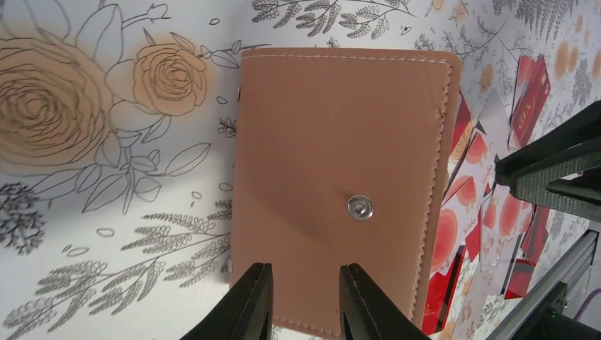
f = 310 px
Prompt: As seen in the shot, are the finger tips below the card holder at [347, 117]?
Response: Yes.

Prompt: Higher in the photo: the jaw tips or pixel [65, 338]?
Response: The jaw tips are higher in the photo.

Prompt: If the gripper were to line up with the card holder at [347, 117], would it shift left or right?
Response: With the gripper as reference, the card holder at [347, 117] sits to the right.

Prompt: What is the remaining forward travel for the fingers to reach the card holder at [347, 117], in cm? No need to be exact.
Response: The forward distance from the fingertips along the approach axis to the card holder at [347, 117] is 3 cm.

